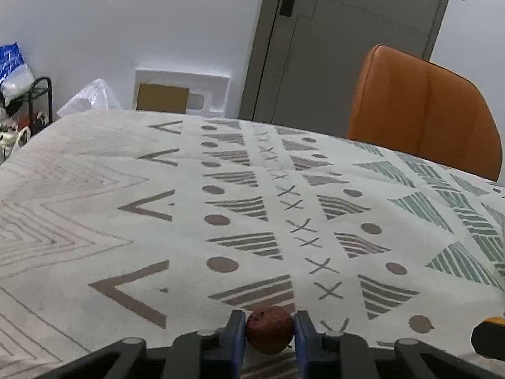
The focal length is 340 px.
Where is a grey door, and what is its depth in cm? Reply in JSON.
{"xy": [342, 26], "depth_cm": 132.0}
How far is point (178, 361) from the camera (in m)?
0.083
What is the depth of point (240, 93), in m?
1.485
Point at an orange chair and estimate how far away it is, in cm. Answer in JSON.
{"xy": [425, 112], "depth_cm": 69.1}
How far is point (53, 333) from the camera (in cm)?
13.4
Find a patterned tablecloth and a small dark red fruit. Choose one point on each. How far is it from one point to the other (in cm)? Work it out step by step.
Patterned tablecloth: pixel (139, 229), depth ≈ 20.6 cm
Small dark red fruit: pixel (269, 328), depth ≈ 14.8 cm
Offset across the image ≈ 9.6 cm
Depth offset = 20.6 - 14.8 = 5.8 cm
Distance = sqrt(offset across the image^2 + depth offset^2) = sqrt(9.6^2 + 5.8^2) = 11.2 cm
